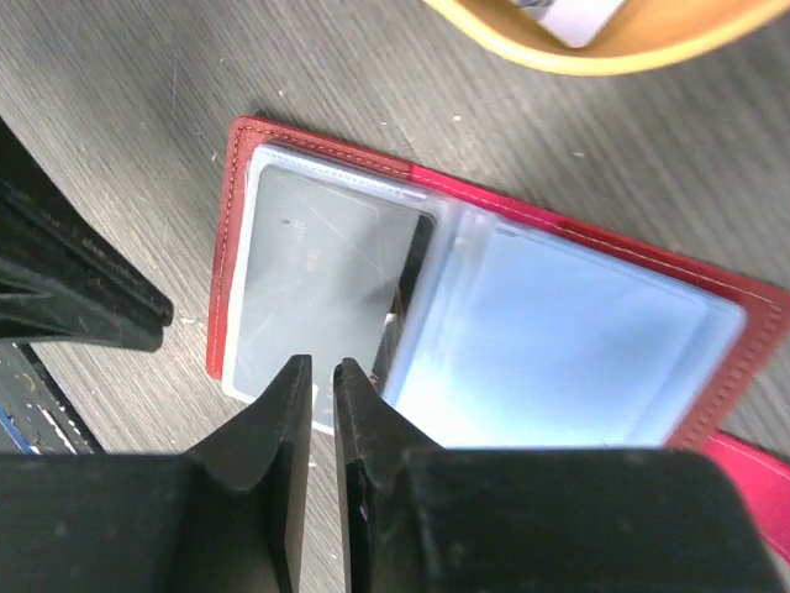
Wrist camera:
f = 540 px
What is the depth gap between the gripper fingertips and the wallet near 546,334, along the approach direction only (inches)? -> The wallet near 546,334: 0.3 inches.
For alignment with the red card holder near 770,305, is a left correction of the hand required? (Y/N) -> N
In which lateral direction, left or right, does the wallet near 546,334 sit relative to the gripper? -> I'd say right.
